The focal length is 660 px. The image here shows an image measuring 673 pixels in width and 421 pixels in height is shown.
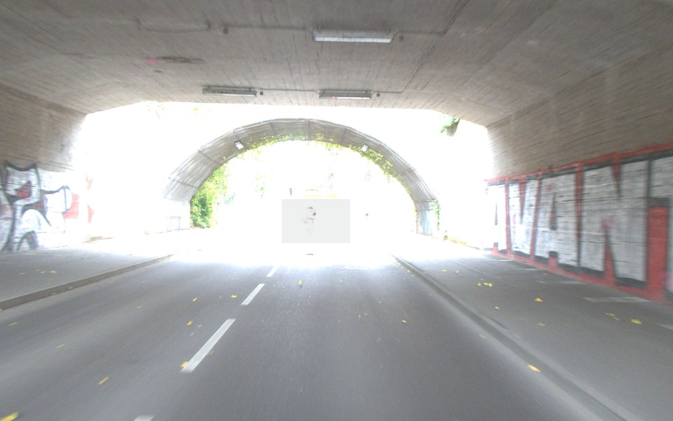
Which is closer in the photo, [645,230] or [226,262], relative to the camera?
[645,230]

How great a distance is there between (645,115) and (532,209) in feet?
21.7

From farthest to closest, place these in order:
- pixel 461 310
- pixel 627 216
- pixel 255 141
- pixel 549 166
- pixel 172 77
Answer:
1. pixel 255 141
2. pixel 172 77
3. pixel 549 166
4. pixel 627 216
5. pixel 461 310

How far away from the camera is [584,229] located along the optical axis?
567 inches

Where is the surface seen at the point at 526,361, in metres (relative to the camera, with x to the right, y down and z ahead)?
(2.03, 1.53, 6.97)

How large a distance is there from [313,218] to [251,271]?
26.3 metres

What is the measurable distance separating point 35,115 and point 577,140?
1458 centimetres

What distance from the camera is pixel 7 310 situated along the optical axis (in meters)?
9.94

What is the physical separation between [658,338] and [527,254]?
10971 millimetres

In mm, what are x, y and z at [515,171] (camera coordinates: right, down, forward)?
(5472, -1137, 19948)

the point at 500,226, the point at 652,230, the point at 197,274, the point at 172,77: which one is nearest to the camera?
the point at 652,230

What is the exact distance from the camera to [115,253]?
20019 millimetres

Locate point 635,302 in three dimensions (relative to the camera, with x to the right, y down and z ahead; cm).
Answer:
(496, 146, 1080)

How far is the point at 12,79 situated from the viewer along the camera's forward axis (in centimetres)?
1639

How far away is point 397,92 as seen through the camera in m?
20.0

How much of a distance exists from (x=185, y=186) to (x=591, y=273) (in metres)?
26.3

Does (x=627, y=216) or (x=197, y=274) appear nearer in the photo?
(x=627, y=216)

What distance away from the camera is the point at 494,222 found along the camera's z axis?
22245mm

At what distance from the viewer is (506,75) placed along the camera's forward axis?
16.0m

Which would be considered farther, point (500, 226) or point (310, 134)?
point (310, 134)

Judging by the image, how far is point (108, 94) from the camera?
804 inches

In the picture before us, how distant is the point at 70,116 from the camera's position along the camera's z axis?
69.6ft

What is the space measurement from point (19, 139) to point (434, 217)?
20.0 meters
